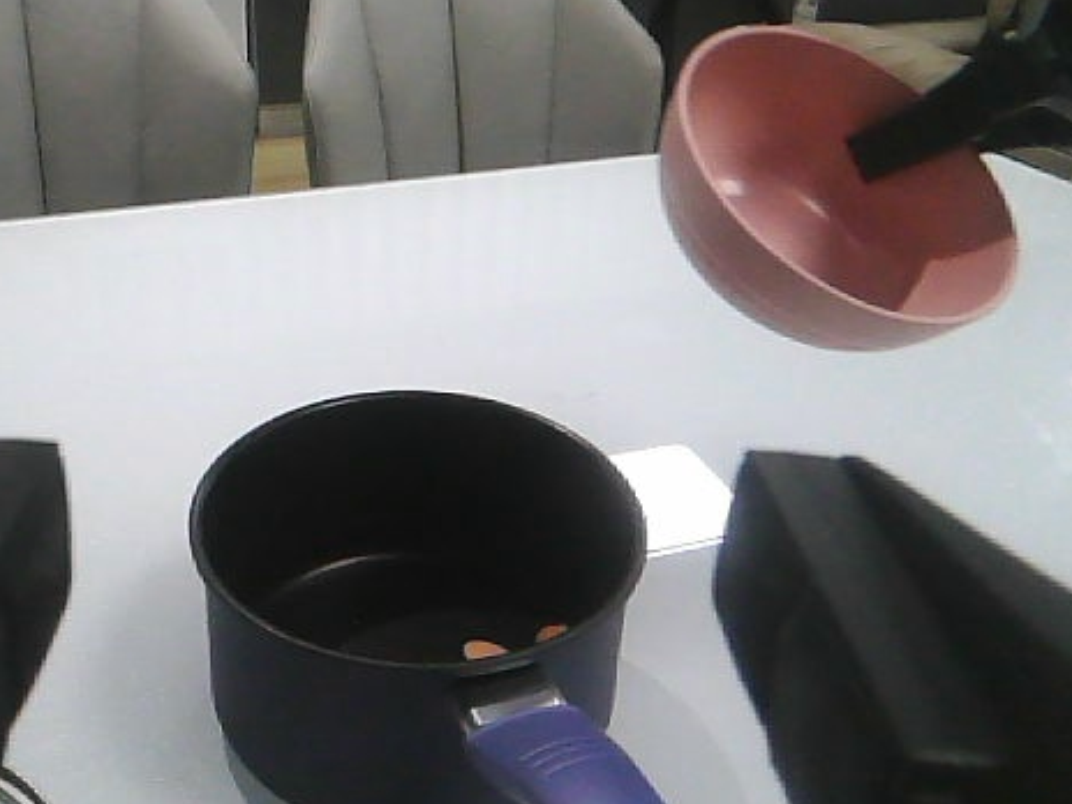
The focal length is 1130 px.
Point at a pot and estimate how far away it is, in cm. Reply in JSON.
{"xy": [382, 534], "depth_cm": 52.3}
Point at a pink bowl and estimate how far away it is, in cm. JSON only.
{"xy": [844, 262], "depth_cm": 44.0}
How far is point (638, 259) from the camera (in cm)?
86.3
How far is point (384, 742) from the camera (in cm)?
37.2
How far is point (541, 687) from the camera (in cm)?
36.2
